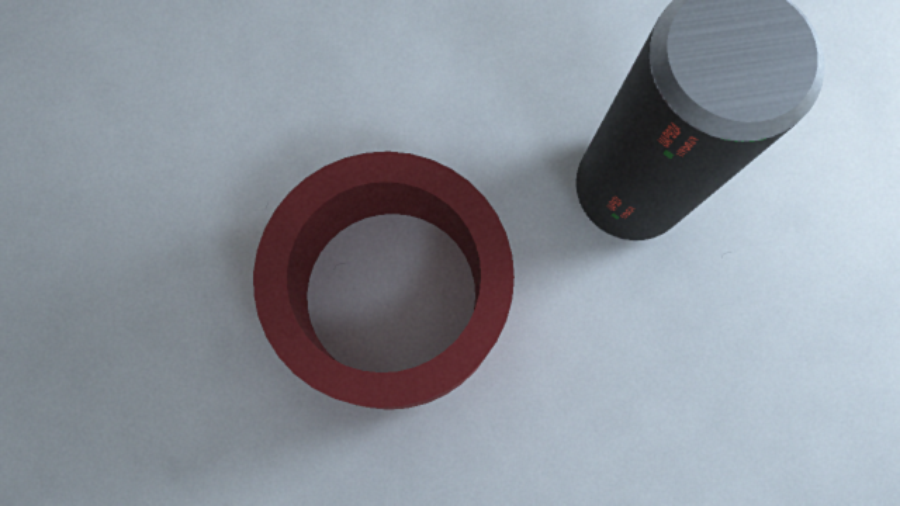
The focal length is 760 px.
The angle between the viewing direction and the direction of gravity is 13°.
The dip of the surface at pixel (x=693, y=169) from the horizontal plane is 90°.
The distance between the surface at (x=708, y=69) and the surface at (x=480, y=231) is 11.0 cm.
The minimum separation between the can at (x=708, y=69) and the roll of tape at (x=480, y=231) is 4.5 cm.
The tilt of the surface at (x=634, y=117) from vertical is 0°.
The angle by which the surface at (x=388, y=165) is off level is 0°.
